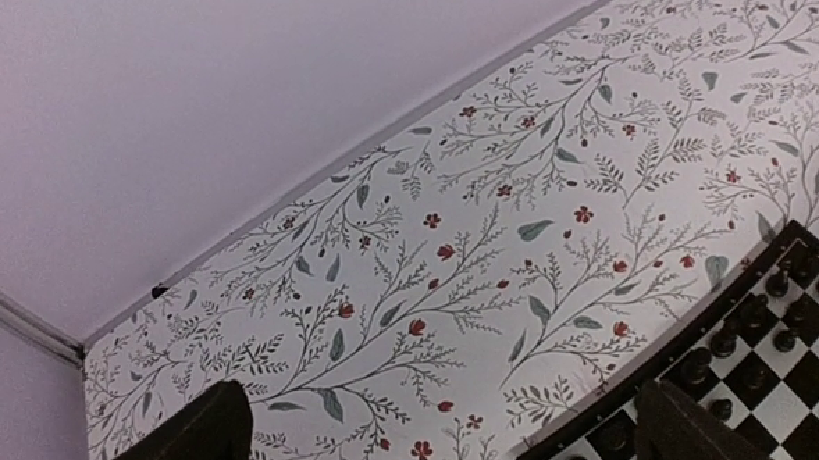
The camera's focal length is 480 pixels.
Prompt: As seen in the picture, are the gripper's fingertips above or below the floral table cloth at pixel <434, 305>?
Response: Below

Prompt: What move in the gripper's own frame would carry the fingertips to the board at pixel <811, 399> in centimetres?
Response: Right: 24.3 cm, then down: 14.2 cm, then forward: 7.5 cm

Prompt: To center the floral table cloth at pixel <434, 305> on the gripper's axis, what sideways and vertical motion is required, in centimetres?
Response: Left: 0.7 cm, then down: 18.0 cm

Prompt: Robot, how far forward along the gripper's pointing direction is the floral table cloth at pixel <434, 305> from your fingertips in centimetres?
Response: 24.3 cm

